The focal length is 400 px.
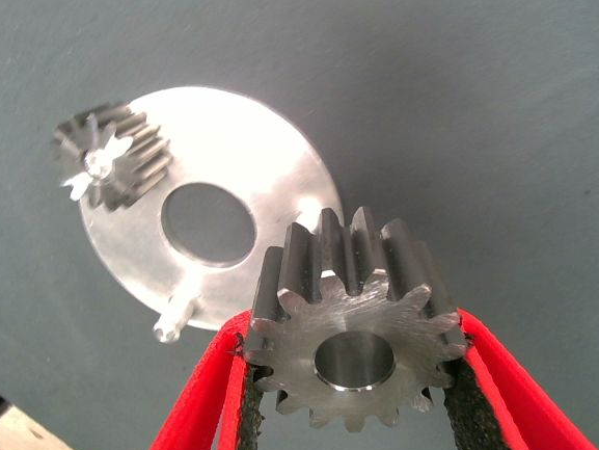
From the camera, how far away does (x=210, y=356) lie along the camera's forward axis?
0.074 meters

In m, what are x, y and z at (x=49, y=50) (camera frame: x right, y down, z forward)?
(-0.110, -0.077, 0.177)

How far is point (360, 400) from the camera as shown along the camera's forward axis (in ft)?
0.266

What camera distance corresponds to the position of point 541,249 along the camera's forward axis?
0.189 metres

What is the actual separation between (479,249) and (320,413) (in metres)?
0.142

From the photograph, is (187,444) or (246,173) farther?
(246,173)

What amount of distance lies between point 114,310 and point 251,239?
10.5cm

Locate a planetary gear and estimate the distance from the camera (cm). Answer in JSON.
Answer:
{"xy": [354, 309], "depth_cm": 7.0}

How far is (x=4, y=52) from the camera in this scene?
18.0 cm

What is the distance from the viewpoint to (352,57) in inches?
6.36

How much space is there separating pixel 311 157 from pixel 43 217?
0.153 m

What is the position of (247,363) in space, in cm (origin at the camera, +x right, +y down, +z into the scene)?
(-1.0, 2.6, 7.5)

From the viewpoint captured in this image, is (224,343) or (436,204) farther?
(436,204)

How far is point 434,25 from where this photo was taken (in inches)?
5.97

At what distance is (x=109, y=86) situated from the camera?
181 mm

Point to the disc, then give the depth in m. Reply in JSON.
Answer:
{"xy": [257, 163], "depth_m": 0.182}

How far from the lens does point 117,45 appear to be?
172mm

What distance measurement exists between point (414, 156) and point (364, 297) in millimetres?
123
